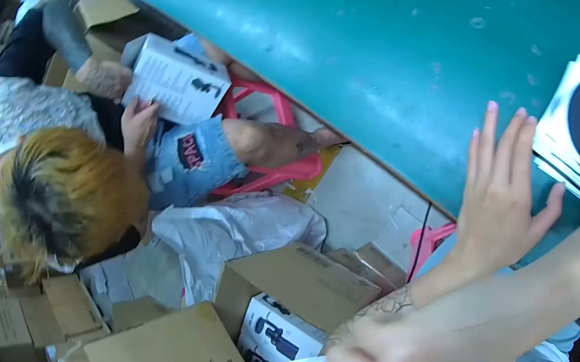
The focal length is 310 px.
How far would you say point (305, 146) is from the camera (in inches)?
34.17

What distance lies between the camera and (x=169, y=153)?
28.29 inches

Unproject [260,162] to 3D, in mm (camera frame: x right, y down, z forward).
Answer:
(-72, -46, 768)

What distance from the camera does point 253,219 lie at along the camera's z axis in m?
0.827

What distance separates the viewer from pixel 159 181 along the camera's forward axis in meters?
0.714

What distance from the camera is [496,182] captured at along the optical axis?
218 millimetres

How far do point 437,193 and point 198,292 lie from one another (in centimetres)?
66.6

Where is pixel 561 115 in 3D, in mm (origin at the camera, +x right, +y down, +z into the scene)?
(241, -60, 196)

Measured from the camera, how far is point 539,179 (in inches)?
9.00

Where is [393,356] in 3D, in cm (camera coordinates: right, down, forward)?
(3.6, 6.5, 9.7)

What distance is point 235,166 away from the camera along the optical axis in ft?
2.322

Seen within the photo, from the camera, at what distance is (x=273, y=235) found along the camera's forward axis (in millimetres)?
840

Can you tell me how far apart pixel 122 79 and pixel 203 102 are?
0.715 feet

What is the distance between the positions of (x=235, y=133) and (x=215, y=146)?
5.4cm

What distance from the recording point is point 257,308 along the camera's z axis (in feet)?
2.287
